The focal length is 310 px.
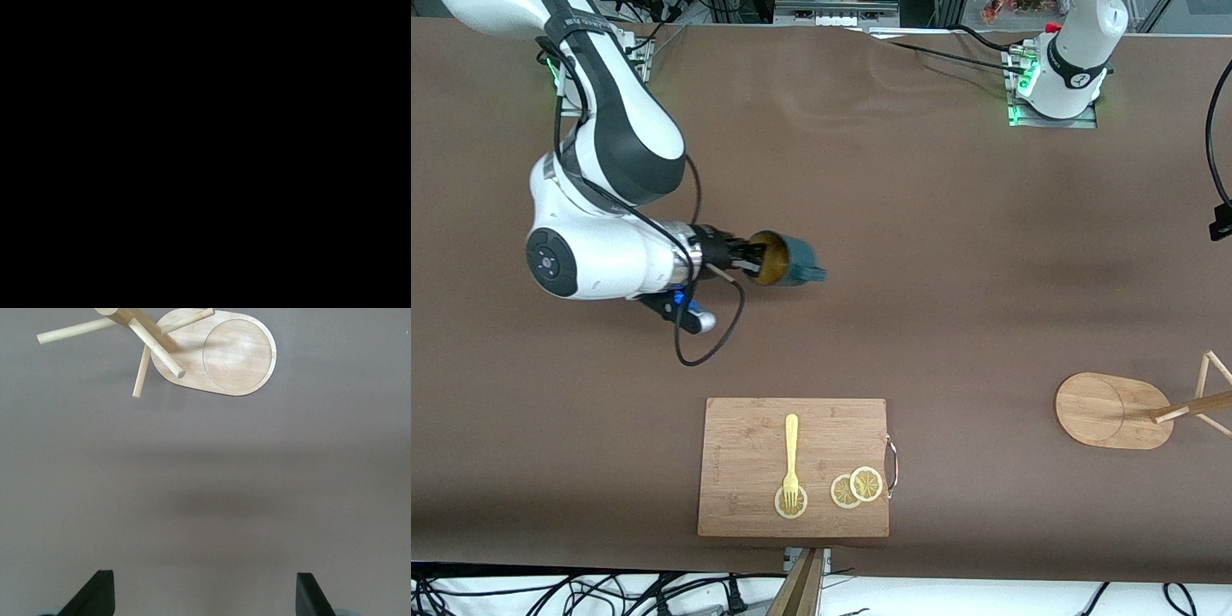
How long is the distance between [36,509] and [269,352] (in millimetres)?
536

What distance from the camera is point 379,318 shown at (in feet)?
1.62

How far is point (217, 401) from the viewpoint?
21.71 inches

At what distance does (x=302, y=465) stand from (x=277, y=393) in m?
0.14

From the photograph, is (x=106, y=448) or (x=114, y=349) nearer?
(x=114, y=349)

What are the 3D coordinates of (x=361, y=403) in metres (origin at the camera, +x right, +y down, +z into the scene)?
(0.278, -0.105, 0.531)

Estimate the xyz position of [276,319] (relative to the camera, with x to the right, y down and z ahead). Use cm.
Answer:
(11.9, -24.0, 51.0)

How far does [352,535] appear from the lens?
595mm

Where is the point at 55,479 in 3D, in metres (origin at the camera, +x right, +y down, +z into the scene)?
(-0.288, 0.034, 0.612)

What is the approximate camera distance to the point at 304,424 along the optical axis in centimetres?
54.9

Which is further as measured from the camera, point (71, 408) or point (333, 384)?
point (71, 408)

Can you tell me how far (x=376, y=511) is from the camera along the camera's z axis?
0.58 m

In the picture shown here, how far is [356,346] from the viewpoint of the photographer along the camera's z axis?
509 mm

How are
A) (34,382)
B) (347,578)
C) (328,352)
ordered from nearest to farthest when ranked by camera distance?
(328,352), (34,382), (347,578)

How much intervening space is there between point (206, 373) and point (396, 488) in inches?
16.49

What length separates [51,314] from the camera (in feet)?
1.76

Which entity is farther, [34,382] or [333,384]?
[34,382]

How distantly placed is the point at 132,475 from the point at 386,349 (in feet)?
1.67

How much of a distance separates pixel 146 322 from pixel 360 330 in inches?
14.70

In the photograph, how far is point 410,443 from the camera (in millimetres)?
542

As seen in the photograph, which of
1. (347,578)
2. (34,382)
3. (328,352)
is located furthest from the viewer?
(347,578)

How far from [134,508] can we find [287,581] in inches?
13.61

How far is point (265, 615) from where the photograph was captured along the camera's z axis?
2.150 feet
